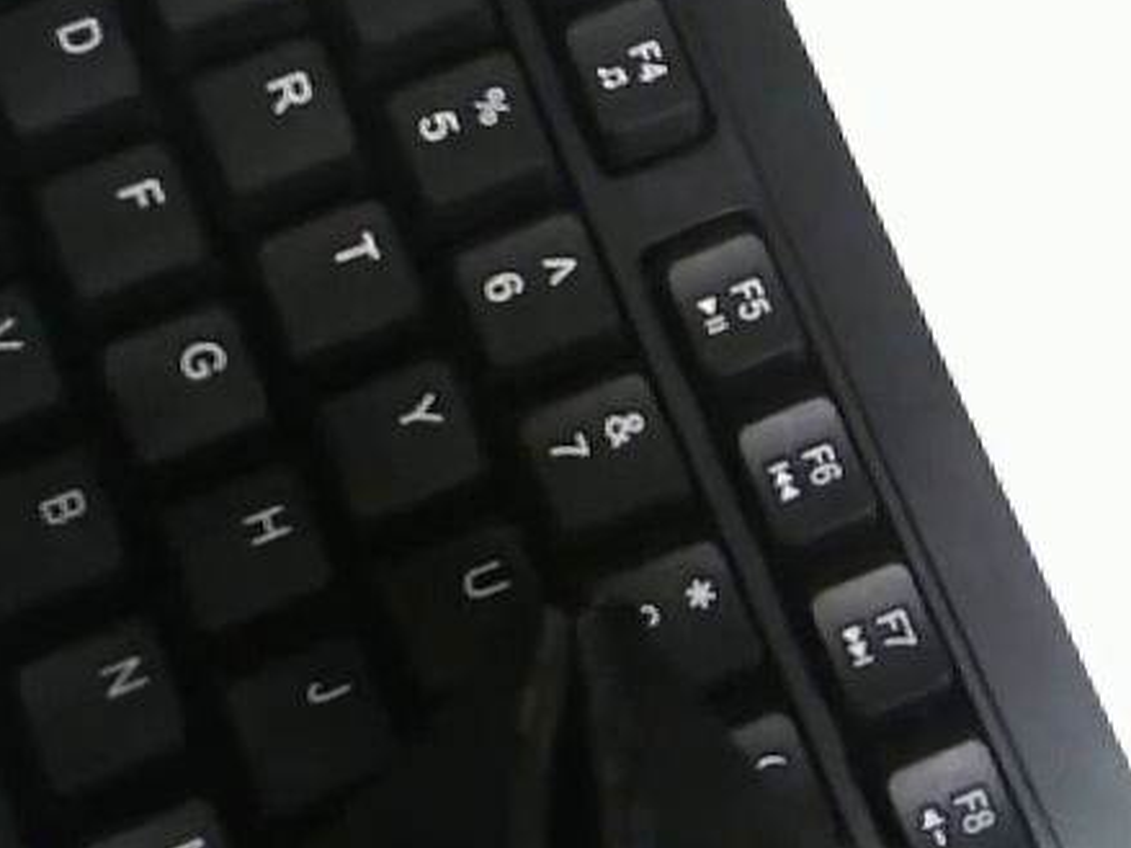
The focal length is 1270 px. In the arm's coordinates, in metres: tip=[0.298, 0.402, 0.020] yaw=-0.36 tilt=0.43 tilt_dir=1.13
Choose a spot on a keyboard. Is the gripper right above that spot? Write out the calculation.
Keyboard: pixel (313, 259)
Going straight down, the gripper lands at: (564, 742)
Offset right in the picture ≈ -0.027 m
Offset up in the picture ≈ 0.050 m
Picture right, in the arm's axes = (cos(yaw), sin(yaw)) = (cos(-0.36), sin(-0.36)) = (0.936, -0.352)
Picture up, in the arm's axes = (-sin(yaw), cos(yaw)) = (0.352, 0.936)
Move = offset right · picture right + offset up · picture up = -0.027 · (0.936, -0.352) + 0.050 · (0.352, 0.936) = (-0.008, 0.056) m
Goal = tip + move = (0.298, 0.402) + (-0.008, 0.056) = (0.290, 0.458) m
Distance to move = √((-0.008)² + 0.056²) = 0.057 m
Lined up (within 0.02 m)? 0.057 ≥ 0.02, so no
